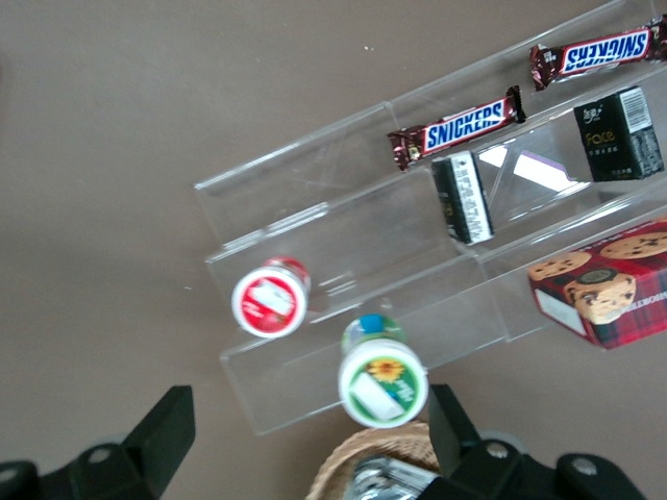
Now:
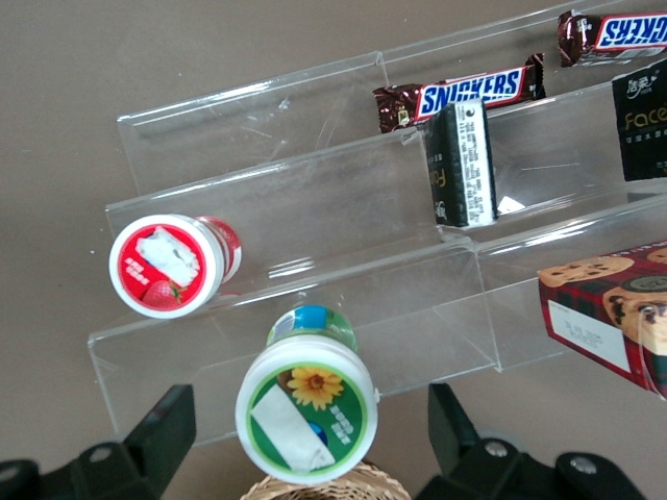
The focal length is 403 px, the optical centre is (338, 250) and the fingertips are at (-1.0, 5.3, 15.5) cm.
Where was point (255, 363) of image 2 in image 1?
[346, 360]
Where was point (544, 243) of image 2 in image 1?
[532, 244]
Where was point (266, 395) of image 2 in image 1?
[357, 378]
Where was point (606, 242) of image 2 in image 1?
[581, 234]
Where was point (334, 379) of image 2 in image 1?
[396, 364]
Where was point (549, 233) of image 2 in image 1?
[534, 238]
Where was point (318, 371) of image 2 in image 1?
[386, 361]
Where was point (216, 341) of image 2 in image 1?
[306, 346]
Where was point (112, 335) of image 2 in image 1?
[239, 352]
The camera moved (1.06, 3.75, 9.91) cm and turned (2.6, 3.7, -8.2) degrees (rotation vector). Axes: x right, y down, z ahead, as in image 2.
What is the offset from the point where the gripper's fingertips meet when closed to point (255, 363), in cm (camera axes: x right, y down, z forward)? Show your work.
Same point in image 1: (346, 360)
Lens distortion: small
With the camera's turn undone = (346, 360) rotated by (-2.6, -3.7, 8.2) degrees = (303, 378)
Disparity in x = 303 - 255 = 48 px
Pixels from centre = 303 - 338 = -35 px
Depth = (focal length · move right - pixels from centre · move ahead) / disparity = (403 · 1.06 - (-35) · 9.91) / 48 = (427.18 - (-346.85)) / 48 = 774.03 / 48 = 16.1 cm
Right of the camera = (x - centre x) · depth / focal length = (255 - 338) · 16.1 / 403 = -3.3 cm
Down from the camera = (y - centre y) · depth / focal length = (363 - 250) · 16.1 / 403 = 4.5 cm
From the fingertips = (right, down, depth) - fingertips = (-3.3, 4.5, 16.1) - (-1.0, 5.3, 15.5) = (-2.3, -0.8, 0.6) cm
Between the fingers? maybe
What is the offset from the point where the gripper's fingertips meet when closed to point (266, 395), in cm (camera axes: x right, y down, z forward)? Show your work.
Same point in image 1: (357, 378)
Lens distortion: small
With the camera's turn undone = (357, 378) rotated by (-2.6, -3.7, 8.2) degrees = (311, 398)
Disparity in x = 311 - 266 = 45 px
Pixels from centre = 311 - 338 = -27 px
Depth = (focal length · move right - pixels from centre · move ahead) / disparity = (403 · 1.06 - (-27) · 9.91) / 45 = (427.18 - (-267.57)) / 45 = 694.75 / 45 = 15.4 cm
Right of the camera = (x - centre x) · depth / focal length = (266 - 338) · 15.4 / 403 = -2.8 cm
Down from the camera = (y - centre y) · depth / focal length = (395 - 250) · 15.4 / 403 = 5.5 cm
From the fingertips = (right, down, depth) - fingertips = (-2.8, 5.5, 15.4) - (-1.0, 5.3, 15.5) = (-1.8, 0.2, -0.1) cm
Between the fingers? yes
